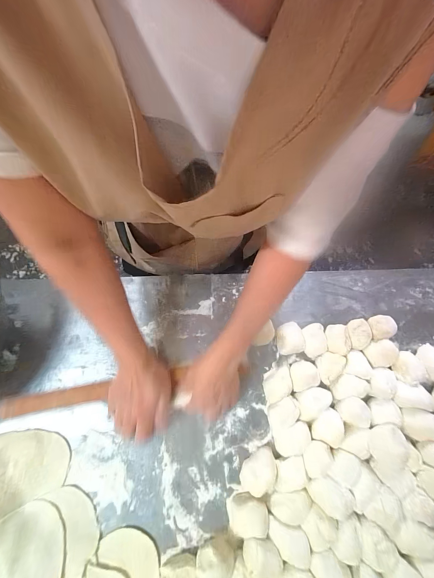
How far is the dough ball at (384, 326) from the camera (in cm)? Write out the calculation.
Edges: (369, 325), (397, 326)
Physical span ~ 5.2 cm
Span in the image = sqrt((397 - 369)**2 + (326 - 325)**2) = 28 px
Focal length ~ 240 px
Depth = focal length * physical span / span in the image = 240 * 5.2 / 28 = 44.6 cm
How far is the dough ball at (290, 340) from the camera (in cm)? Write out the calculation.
Edges: (290, 321), (290, 355)
Physical span ~ 6.0 cm
Span in the image = 355 - 321 = 34 px
Depth = focal length * physical span / span in the image = 240 * 6.0 / 34 = 42.4 cm
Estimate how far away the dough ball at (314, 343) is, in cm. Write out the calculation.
Edges: (312, 323), (316, 358)
Physical span ~ 6.4 cm
Span in the image = sqrt((316 - 312)**2 + (358 - 323)**2) = 35 px
Depth = focal length * physical span / span in the image = 240 * 6.4 / 35 = 43.9 cm
